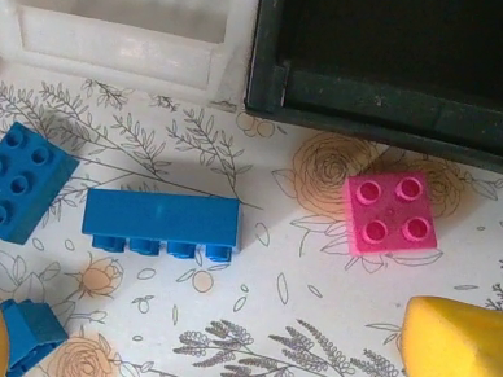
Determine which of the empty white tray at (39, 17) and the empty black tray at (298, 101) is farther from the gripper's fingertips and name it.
the empty white tray
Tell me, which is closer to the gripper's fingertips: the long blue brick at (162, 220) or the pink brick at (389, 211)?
the long blue brick
